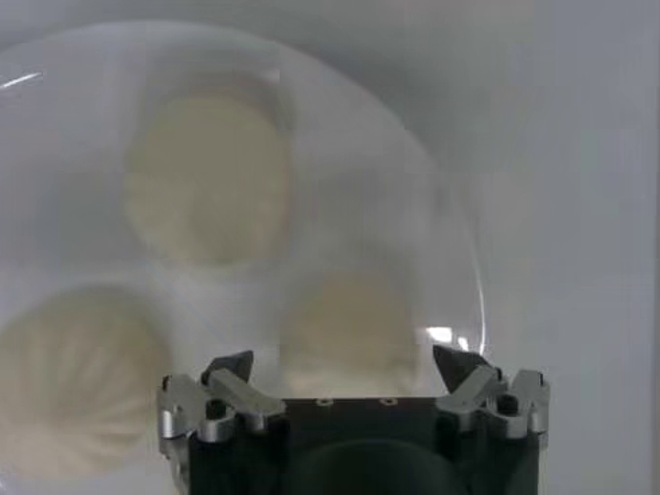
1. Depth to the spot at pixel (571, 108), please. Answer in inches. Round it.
11
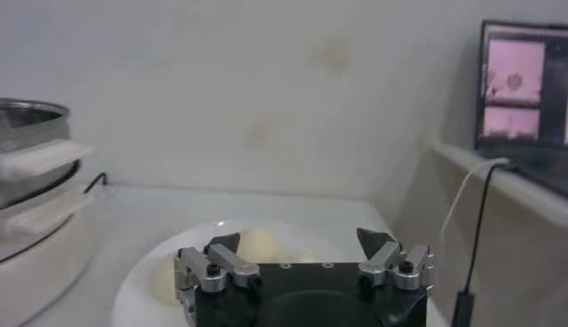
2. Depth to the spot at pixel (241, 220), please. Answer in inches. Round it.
21
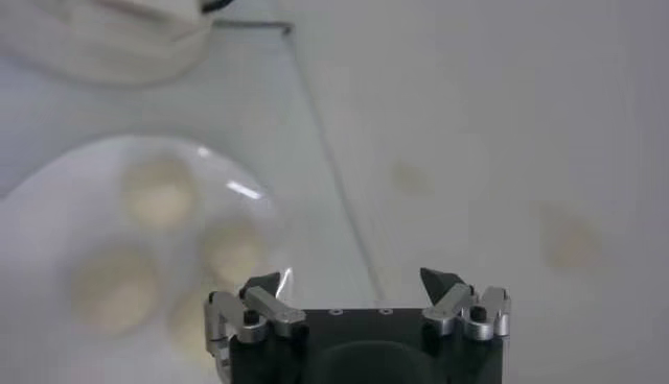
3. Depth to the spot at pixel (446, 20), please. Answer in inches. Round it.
18
